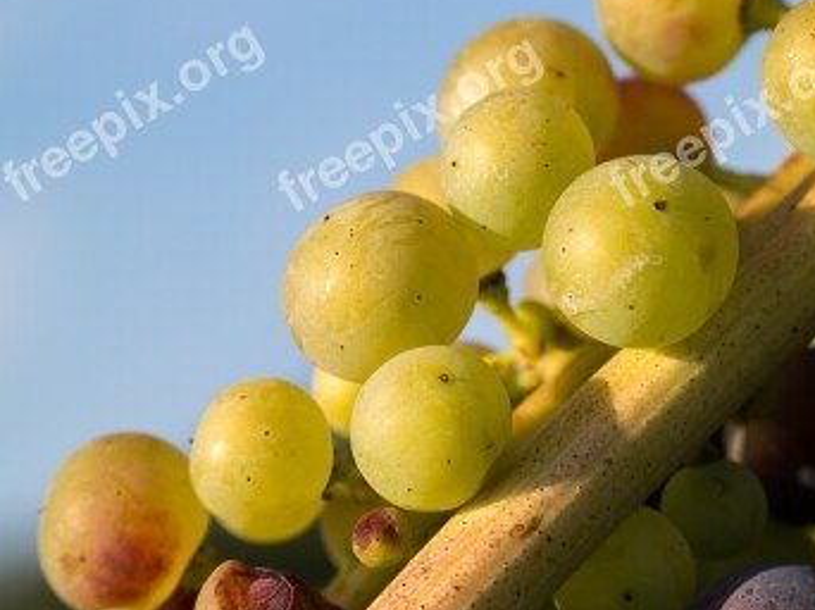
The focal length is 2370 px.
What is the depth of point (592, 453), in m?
0.14
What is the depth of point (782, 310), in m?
0.14
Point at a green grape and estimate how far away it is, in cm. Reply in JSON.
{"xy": [380, 282], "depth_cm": 14.2}
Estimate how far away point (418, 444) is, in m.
0.14
